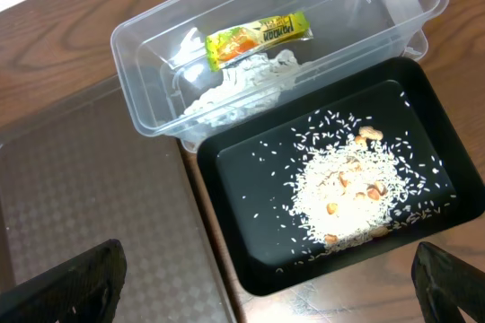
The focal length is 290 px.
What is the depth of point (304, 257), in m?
0.343
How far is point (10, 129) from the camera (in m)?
0.425
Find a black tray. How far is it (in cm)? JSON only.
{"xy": [386, 93], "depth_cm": 35.5}
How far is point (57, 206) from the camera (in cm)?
40.4
